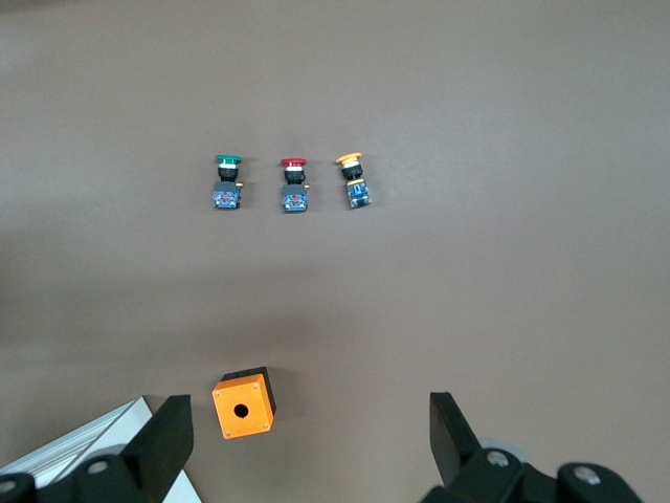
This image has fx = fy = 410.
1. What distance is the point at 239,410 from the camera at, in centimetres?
I'd estimate 60.9 centimetres.
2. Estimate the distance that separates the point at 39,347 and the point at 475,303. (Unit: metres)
I'd say 0.714 metres.
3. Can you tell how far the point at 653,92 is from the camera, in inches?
Maybe 24.0 inches.
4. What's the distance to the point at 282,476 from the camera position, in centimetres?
Maybe 68.0 centimetres.
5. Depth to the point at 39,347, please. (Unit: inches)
About 25.9 inches.
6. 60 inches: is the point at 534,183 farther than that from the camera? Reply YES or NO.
NO
